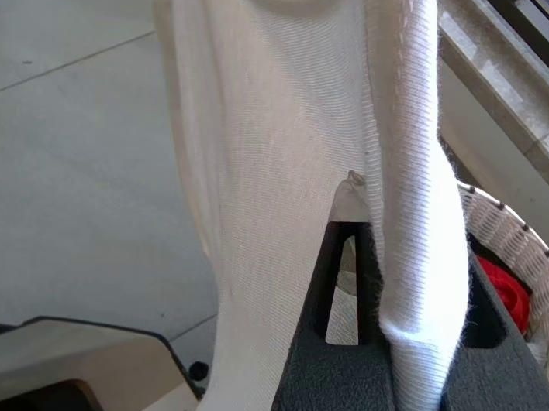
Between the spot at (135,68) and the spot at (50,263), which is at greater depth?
Between the spot at (135,68) and the spot at (50,263), the greater distance from the camera belongs to the spot at (135,68).
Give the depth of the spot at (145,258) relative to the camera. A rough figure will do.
The distance between the lens and the spot at (145,258) is 92cm.
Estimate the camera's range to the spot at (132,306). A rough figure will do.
Relative to the camera, the spot at (132,306) sits at a depth of 89cm.
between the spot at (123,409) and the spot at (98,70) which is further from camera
Looking at the spot at (123,409) and the spot at (98,70), the one further back is the spot at (98,70).
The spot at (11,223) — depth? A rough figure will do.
From where the picture was taken, the spot at (11,223) is about 97cm away.
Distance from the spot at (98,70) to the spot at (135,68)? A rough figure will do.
The actual distance between the spot at (135,68) and the spot at (98,70) is close to 7cm.
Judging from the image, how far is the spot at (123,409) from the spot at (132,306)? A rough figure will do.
The Euclidean distance from the spot at (123,409) to the spot at (132,306) measures 35cm.
